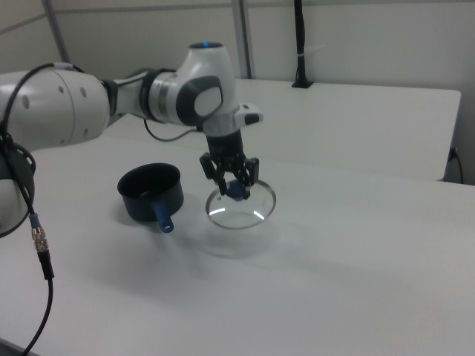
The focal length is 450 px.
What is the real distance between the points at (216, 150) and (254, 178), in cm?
11.4
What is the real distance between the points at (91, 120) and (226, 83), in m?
0.311
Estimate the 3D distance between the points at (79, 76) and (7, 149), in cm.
15.6
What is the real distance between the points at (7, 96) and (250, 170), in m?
0.519
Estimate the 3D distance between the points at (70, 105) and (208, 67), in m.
0.301
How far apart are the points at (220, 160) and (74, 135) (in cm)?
40.6
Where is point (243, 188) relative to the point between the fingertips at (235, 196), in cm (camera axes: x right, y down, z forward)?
1.8, -2.0, -4.2
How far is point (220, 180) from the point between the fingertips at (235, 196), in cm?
5.3
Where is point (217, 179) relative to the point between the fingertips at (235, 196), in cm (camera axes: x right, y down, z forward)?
-4.0, -3.8, -1.9
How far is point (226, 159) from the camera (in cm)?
97.8
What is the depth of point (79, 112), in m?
0.616
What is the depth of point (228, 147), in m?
0.935
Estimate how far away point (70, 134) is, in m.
0.623
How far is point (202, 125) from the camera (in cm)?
92.0
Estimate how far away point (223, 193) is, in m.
1.046
